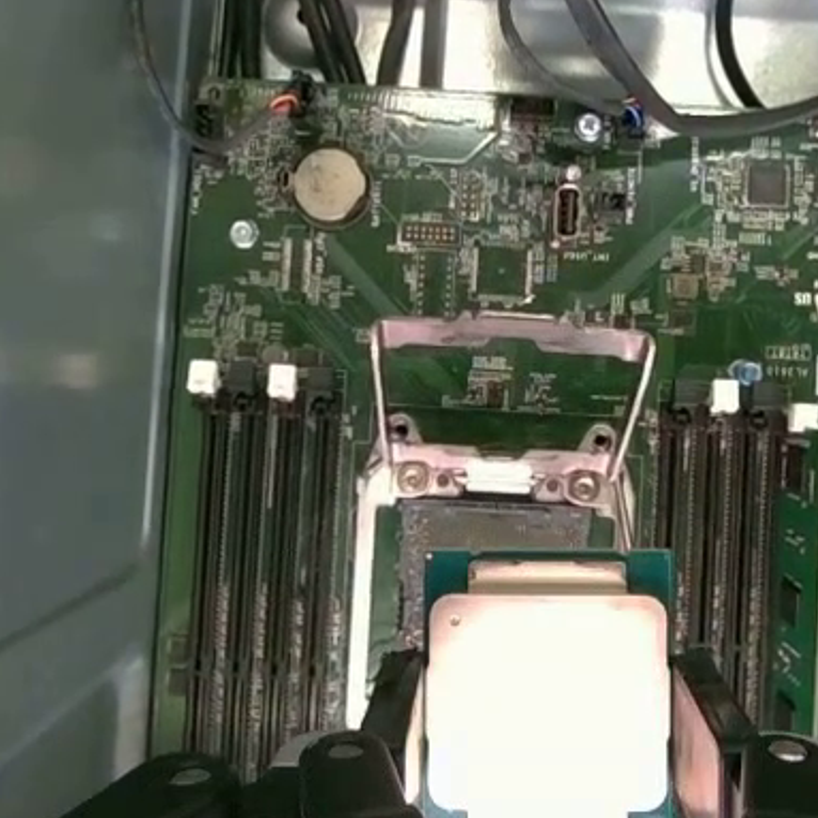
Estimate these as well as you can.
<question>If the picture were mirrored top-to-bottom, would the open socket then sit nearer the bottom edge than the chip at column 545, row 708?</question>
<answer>yes</answer>
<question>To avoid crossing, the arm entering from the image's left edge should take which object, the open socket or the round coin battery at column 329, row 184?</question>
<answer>the round coin battery</answer>
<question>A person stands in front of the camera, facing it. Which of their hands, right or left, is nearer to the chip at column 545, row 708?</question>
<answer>left</answer>
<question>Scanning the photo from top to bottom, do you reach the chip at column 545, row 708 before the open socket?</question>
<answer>no</answer>
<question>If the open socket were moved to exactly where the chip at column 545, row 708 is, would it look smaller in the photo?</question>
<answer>no</answer>
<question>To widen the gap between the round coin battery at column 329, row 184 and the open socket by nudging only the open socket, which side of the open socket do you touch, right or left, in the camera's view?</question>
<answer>left</answer>
